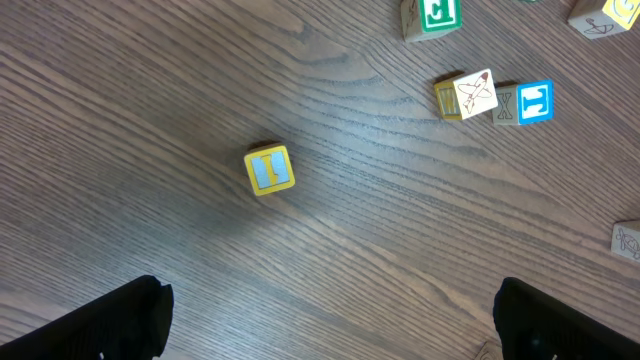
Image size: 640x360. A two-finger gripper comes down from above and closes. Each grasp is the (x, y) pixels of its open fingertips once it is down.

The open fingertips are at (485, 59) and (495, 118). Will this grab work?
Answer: No

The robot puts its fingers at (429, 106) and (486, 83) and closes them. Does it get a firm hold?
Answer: Yes

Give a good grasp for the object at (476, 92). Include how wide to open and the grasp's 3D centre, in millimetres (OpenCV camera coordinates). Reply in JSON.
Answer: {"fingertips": [[451, 66], [458, 126]], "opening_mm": 48, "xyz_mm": [107, -68, 260]}

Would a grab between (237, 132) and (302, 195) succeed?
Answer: Yes

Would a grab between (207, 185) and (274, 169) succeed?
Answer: No

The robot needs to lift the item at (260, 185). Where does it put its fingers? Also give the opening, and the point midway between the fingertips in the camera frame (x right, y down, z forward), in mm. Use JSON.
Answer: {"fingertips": [[236, 174], [302, 156]], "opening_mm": 52, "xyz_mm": [-39, -13, 248]}

